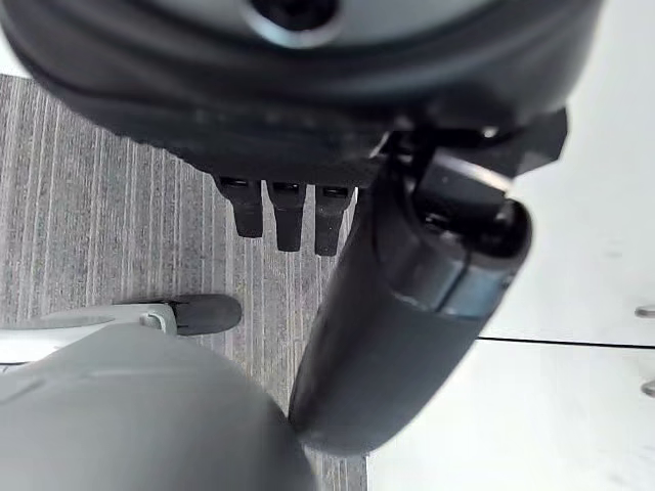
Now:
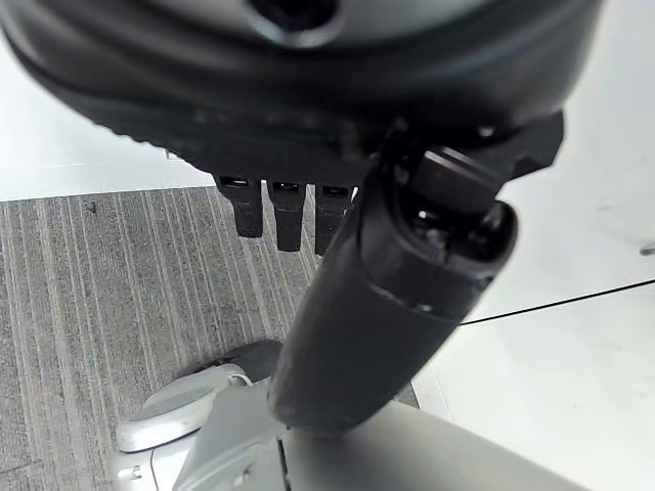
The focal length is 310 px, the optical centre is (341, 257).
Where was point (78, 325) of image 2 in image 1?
[23, 223]
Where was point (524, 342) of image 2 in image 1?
[482, 370]
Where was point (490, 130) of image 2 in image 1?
on the gripper
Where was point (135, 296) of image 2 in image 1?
[94, 209]
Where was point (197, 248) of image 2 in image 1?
[175, 177]
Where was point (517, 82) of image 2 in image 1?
on the gripper
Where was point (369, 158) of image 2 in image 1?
on the gripper
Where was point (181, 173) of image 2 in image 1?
hidden
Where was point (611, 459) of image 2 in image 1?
out of view
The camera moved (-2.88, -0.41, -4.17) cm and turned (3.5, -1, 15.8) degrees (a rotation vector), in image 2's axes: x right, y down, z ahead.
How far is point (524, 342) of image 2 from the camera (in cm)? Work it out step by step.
Match in image 1: (482, 370)
Lens distortion: small
Corrected for the turn = (482, 370) rotated by (-3.5, 1, -15.8) degrees = (520, 348)
Disparity in y = 348 - 342 = 6 px, too small to triangulate
Depth ≈ 43.8 cm
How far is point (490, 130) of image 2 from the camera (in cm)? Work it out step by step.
Match in image 1: it moves with the camera, so can't triangulate
Depth ≈ 5.2 cm
